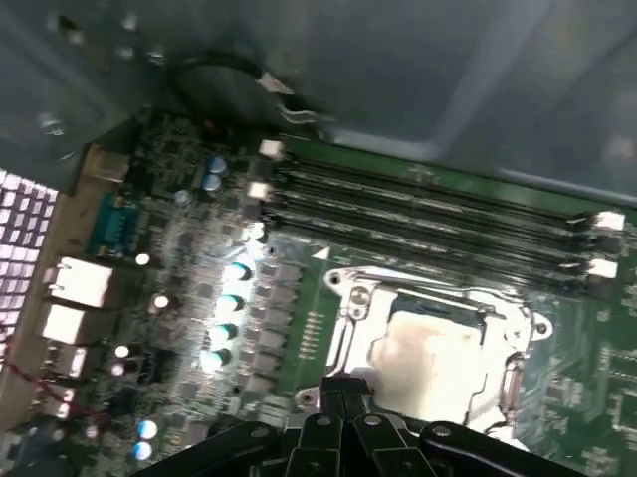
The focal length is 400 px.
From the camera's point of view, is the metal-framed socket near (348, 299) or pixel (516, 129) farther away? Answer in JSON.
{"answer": "metal-framed socket near (348, 299)"}
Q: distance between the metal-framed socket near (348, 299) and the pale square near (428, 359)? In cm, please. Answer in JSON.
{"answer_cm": 4.3}
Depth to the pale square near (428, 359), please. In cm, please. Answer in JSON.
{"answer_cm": 17.1}
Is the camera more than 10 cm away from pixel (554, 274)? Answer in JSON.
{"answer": true}
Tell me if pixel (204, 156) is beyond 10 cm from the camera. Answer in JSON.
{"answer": true}
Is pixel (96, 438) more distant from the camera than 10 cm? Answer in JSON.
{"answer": true}
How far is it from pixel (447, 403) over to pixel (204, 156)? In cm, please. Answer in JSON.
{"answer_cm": 16.3}
